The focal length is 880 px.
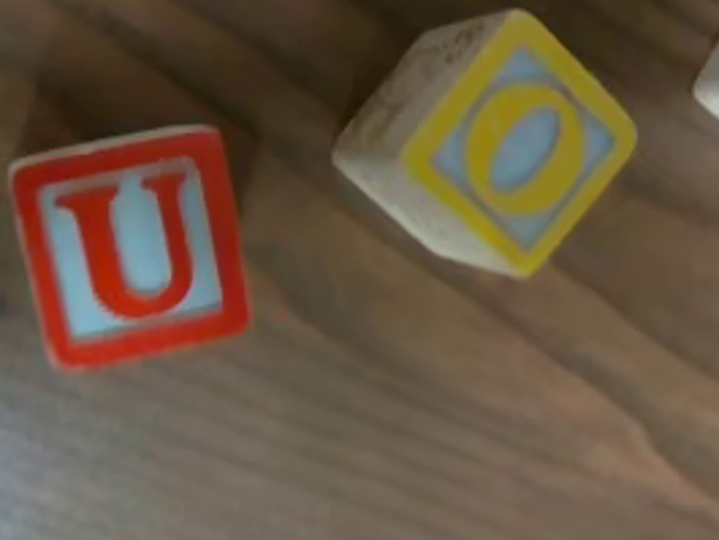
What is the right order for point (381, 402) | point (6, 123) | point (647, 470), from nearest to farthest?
point (6, 123), point (381, 402), point (647, 470)

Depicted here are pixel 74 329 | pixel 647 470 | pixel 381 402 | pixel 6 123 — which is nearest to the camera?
pixel 74 329

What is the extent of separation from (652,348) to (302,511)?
0.077 metres

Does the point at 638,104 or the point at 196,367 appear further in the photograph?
the point at 638,104

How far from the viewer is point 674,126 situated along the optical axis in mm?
185

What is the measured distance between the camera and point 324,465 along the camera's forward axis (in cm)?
17.0

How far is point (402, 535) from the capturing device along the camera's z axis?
0.587 ft

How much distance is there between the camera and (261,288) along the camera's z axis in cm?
16.0

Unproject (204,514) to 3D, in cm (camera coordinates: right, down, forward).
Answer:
(-2.9, 4.6, 16.3)

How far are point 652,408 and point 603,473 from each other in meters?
0.016

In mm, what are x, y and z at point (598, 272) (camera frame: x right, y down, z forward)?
(44, 1, 185)

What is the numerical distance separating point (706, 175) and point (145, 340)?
120 mm

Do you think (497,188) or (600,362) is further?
(600,362)

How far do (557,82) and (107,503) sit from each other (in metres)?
0.103

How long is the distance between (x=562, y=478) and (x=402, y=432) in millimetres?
37

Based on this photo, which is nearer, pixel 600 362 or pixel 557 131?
pixel 557 131

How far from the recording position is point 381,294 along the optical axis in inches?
6.64

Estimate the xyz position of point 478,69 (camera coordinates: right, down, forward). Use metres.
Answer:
(0.016, -0.029, 0.135)

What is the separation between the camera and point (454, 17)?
0.166m

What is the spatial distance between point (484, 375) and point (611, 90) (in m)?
0.058

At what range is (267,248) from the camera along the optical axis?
159 millimetres

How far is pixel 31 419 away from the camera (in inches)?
5.82

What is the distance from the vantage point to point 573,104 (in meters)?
0.141
